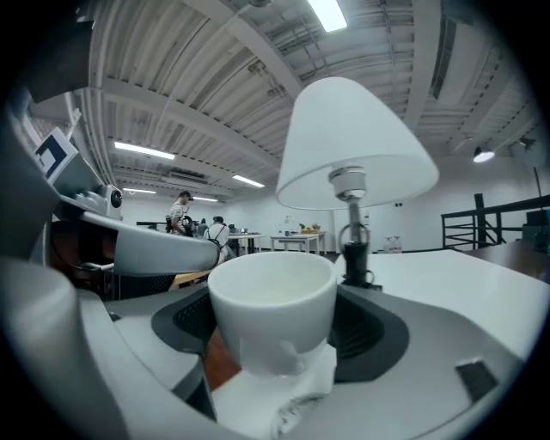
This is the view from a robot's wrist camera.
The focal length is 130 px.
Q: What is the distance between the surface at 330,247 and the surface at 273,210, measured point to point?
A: Straight line: 2.25 m.
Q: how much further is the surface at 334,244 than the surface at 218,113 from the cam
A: 1.73 m, approximately.
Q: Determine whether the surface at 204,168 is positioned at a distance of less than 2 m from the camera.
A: No.
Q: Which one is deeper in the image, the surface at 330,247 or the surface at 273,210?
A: That would be the surface at 273,210.
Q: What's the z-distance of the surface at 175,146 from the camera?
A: About 2.35 m from the camera.
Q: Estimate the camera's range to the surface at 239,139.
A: Somewhere near 2.35 m.
